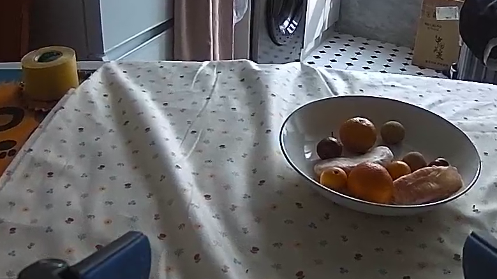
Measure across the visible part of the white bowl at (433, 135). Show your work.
Actual size ≈ 20.1 cm
Edge pixels: (279, 136), (478, 175)
Size in the image = √((478 - 279)² + (175 - 136)²) = 203 px
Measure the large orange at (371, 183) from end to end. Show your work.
Actual size ≈ 4.0 cm
Edge pixels: (348, 183), (392, 183)
Size in the image = 392 - 348 = 44 px
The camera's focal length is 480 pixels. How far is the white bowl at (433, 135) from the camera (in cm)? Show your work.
Depth = focal length · actual size / size in the image = 480 · 20.1 / 203 = 47.5 cm
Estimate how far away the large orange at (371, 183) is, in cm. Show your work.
Depth = focal length · actual size / size in the image = 480 · 4.0 / 44 = 43.6 cm
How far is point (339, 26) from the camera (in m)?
3.063
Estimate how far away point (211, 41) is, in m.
1.433
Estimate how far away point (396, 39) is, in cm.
292.7
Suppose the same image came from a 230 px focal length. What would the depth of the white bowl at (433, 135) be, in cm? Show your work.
Depth = focal length · actual size / size in the image = 230 · 20.1 / 203 = 22.8 cm
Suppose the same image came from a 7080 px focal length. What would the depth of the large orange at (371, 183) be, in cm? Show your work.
Depth = focal length · actual size / size in the image = 7080 · 4.0 / 44 = 643.6 cm
